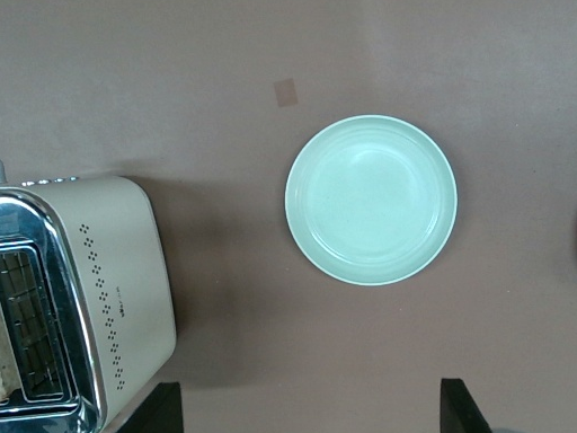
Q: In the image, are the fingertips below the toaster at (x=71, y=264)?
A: Yes
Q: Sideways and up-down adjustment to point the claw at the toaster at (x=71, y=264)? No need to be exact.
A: Left: 9 inches, up: 0 inches
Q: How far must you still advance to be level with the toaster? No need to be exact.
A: 8 inches
